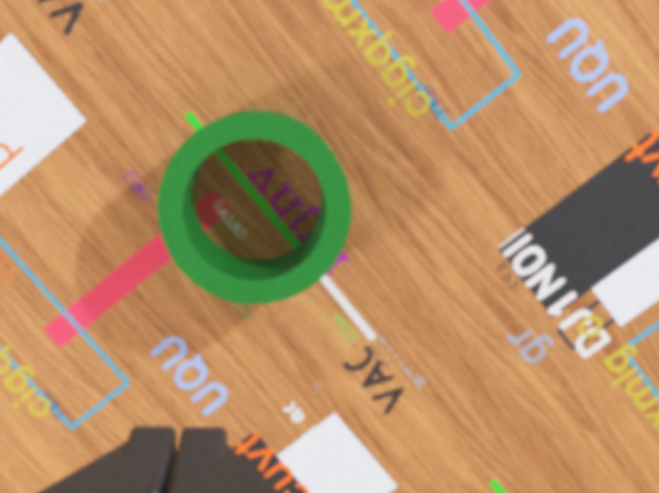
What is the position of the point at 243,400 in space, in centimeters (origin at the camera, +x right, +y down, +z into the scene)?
(-5.4, 9.6, 46.3)

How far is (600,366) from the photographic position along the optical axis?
0.471 metres

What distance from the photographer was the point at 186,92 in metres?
0.421

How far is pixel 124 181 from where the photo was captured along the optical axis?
0.430 meters

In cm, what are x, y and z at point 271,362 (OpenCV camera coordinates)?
(-3.6, 7.1, 45.9)

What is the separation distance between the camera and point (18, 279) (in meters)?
0.439

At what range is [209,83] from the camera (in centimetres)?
42.1

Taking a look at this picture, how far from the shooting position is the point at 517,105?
17.06 inches

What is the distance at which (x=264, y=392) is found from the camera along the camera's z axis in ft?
1.519

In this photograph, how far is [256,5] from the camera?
1.355 ft

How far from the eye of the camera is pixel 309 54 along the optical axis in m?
0.421

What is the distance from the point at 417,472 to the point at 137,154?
0.868ft

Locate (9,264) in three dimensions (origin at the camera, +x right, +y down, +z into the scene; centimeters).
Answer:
(-19.4, 1.1, 43.7)
